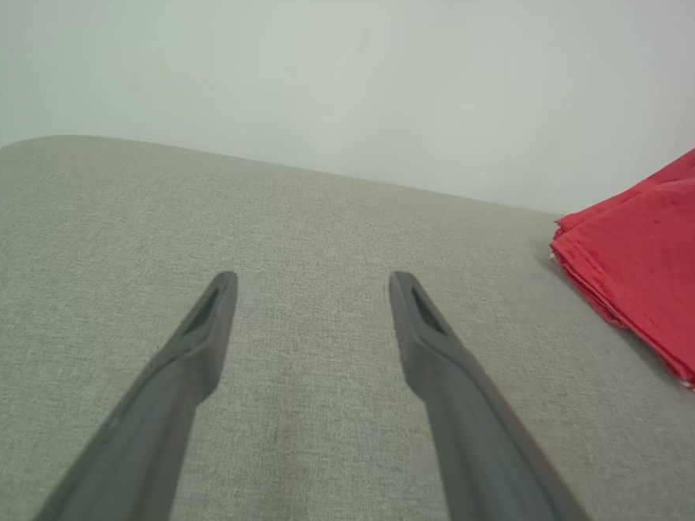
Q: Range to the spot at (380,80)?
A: 0.535 m
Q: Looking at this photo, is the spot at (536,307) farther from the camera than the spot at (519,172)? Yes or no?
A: no
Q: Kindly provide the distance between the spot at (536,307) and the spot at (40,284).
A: 0.345 m
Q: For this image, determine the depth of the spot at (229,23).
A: 0.472 m
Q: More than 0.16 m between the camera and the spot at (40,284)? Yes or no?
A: yes
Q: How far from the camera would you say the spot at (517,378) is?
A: 0.247 m
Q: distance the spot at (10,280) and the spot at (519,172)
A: 0.667 m
